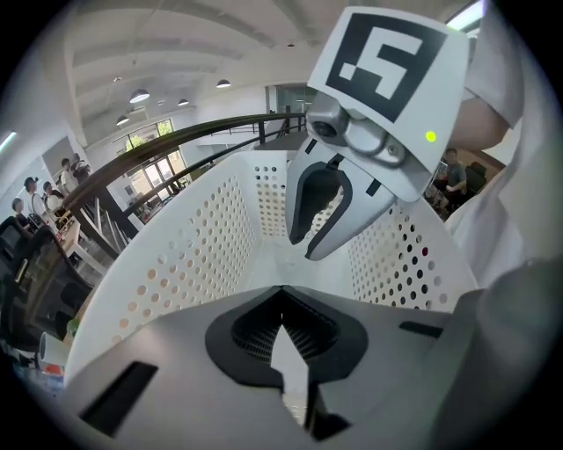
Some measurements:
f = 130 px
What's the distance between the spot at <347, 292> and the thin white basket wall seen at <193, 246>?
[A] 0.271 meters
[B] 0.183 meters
[A]

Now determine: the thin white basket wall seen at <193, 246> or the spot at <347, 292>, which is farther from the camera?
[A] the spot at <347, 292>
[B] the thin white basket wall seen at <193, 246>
[A]

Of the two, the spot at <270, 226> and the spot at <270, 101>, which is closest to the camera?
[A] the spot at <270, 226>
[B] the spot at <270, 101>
[A]

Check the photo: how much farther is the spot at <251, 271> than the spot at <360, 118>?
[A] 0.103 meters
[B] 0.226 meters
[B]

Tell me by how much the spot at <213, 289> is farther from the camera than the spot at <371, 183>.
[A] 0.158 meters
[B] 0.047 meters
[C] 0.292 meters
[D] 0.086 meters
[D]

